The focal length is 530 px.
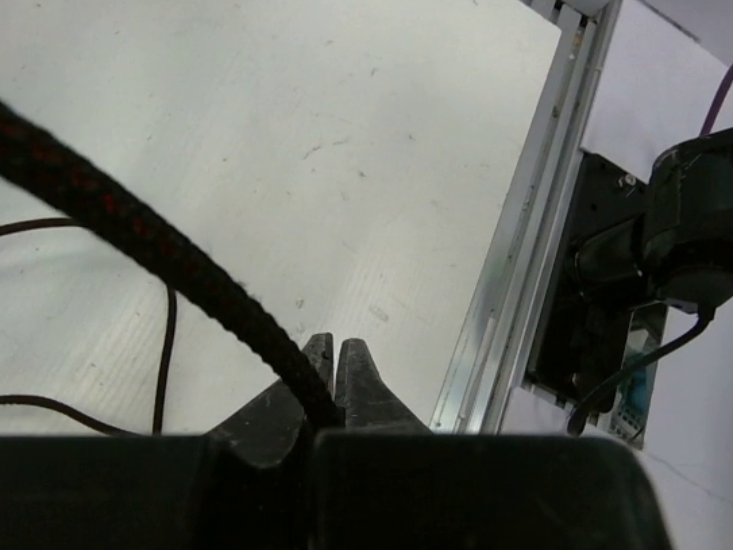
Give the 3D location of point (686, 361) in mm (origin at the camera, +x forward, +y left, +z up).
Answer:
(426, -258, -70)

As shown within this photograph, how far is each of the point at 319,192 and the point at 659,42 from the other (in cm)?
38.7

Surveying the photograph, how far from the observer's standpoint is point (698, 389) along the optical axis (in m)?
0.422

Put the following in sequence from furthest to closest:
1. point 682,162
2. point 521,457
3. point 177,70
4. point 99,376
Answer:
point 177,70 > point 682,162 > point 99,376 > point 521,457

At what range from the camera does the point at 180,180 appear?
31.6cm

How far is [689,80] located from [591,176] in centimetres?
18.6

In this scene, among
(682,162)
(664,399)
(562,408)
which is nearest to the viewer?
(682,162)

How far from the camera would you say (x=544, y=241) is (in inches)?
15.98

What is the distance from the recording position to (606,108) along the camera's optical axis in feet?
1.511

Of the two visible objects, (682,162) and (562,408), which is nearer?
(682,162)

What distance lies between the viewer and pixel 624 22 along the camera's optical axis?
0.498 m

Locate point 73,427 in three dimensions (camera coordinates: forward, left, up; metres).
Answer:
(0.263, 0.149, -0.078)

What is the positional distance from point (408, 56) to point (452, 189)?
0.109 meters

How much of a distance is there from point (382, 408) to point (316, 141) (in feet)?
0.949

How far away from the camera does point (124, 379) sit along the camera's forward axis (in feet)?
0.910

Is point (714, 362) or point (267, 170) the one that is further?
point (714, 362)

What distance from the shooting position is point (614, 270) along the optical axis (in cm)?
35.7

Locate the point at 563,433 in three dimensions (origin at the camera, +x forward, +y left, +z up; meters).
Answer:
(0.361, -0.135, -0.108)

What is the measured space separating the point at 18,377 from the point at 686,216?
0.356 m

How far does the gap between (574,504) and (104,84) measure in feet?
1.163

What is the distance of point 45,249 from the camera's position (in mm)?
280

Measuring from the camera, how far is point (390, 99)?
1.266 ft

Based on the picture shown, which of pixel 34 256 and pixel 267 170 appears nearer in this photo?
pixel 34 256
